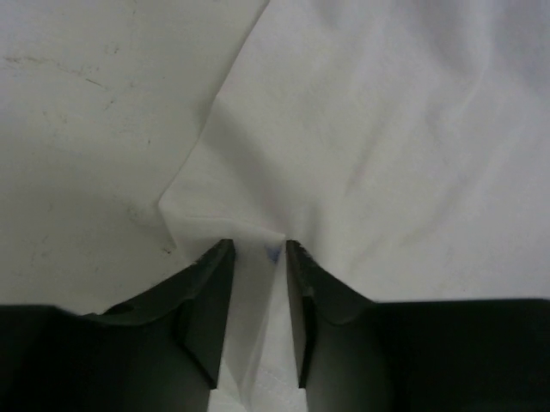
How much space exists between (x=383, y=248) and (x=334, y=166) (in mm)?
50

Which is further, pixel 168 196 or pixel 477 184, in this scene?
pixel 477 184

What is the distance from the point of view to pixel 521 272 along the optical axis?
0.185m

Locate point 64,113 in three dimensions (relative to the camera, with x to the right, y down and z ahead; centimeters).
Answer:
(-8.5, -4.0, 13.7)

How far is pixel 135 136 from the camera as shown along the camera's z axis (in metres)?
0.143

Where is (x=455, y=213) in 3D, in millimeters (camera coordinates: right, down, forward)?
(98, 1, 173)

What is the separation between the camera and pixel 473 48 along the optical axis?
163 millimetres

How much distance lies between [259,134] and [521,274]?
16.5 cm

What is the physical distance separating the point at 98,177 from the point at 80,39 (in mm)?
56

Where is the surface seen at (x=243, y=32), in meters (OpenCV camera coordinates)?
(-0.011, -0.078, 0.145)

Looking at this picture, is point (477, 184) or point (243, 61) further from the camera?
point (477, 184)

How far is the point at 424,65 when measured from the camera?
0.160 meters

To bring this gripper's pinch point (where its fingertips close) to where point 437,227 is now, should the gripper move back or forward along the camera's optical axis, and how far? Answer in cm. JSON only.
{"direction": "forward", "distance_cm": 2.3}

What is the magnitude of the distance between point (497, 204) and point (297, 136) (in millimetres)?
115

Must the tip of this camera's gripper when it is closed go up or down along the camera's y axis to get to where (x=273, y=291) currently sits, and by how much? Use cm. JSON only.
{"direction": "down", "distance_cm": 2.3}

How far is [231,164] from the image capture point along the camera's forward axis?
15.1 cm

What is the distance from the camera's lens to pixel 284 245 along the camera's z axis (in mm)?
161

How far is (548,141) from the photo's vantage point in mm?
177

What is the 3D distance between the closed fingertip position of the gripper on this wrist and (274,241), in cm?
1.2

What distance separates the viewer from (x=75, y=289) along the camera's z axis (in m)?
0.148

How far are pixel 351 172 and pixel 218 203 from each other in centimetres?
6.5

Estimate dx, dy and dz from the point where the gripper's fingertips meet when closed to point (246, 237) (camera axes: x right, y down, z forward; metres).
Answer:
(-0.006, -0.004, 0.007)

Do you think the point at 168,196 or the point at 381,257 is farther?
the point at 381,257

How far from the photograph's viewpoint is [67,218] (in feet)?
0.470

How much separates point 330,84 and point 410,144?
0.050 m
